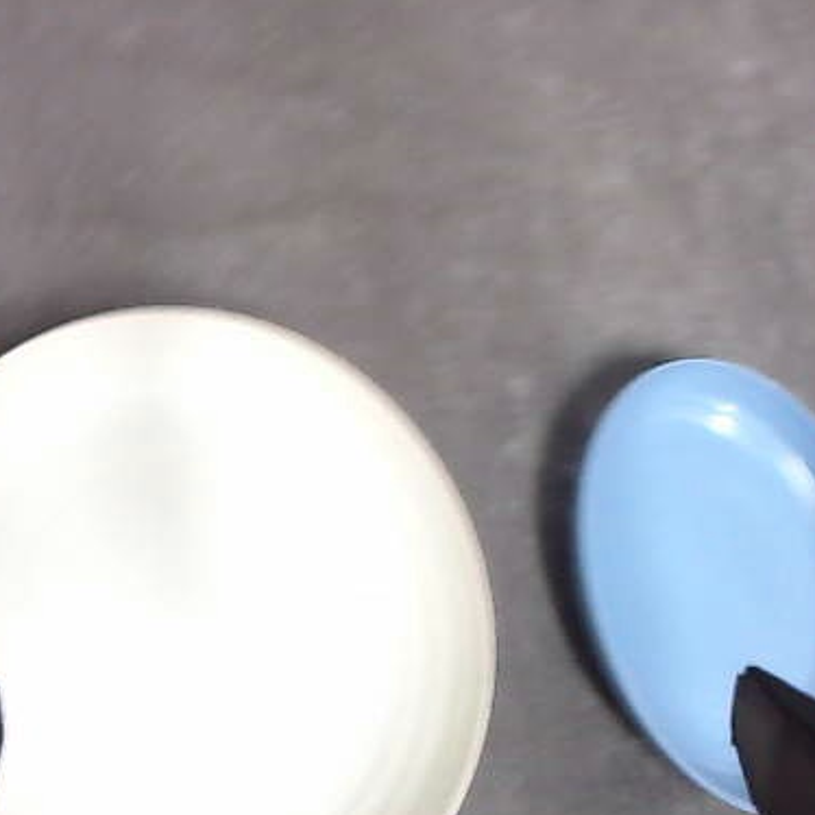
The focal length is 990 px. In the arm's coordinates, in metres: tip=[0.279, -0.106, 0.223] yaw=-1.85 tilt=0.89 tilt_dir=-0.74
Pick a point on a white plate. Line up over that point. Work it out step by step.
White plate: at (175, 633)
Going straight down, the gripper lands at: (39, 813)
Offset right in the image ≈ 0.035 m
Offset up in the image ≈ 0.055 m
Image right, in the arm's axes = (cos(yaw), sin(yaw)) = (cos(-1.85), sin(-1.85)) = (-0.276, -0.961)
Image up, in the arm's axes = (-sin(yaw), cos(yaw)) = (0.961, -0.276)
Move = offset right × image right + offset up × image up = 0.035 × (-0.276, -0.961) + 0.055 × (0.961, -0.276) = (0.043, -0.049) m
New position = tip + move = (0.279, -0.106) + (0.043, -0.049) = (0.322, -0.155) m
Distance to move = √(0.043² + (-0.049)²) = 0.065 m
Already lined up (within 0.02 m)? 0.065 ≥ 0.02, so no
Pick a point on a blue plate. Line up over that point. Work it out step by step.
Blue plate: at (735, 572)
Going straight down, the gripper lands at: (39, 813)
Offset right in the image ≈ 0.298 m
Offset up in the image ≈ 0.114 m
Image right, in the arm's axes = (cos(yaw), sin(yaw)) = (cos(-1.85), sin(-1.85)) = (-0.276, -0.961)
Image up, in the arm's axes = (-sin(yaw), cos(yaw)) = (0.961, -0.276)
Move = offset right × image right + offset up × image up = 0.298 × (-0.276, -0.961) + 0.114 × (0.961, -0.276) = (0.027, -0.318) m
New position = tip + move = (0.279, -0.106) + (0.027, -0.318) = (0.306, -0.424) m
Distance to move = √(0.027² + (-0.318)²) = 0.319 m
Already lined up (within 0.02 m)? 0.319 ≥ 0.02, so no
